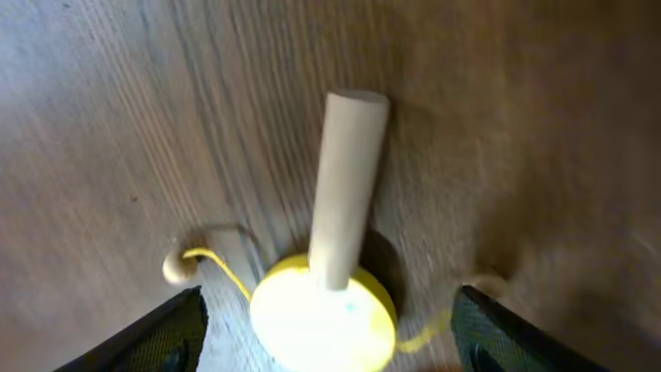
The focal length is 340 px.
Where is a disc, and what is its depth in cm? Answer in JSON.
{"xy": [324, 330], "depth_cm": 11.5}
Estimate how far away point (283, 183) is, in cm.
11.3
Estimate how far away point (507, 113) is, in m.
0.09
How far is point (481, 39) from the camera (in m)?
0.09
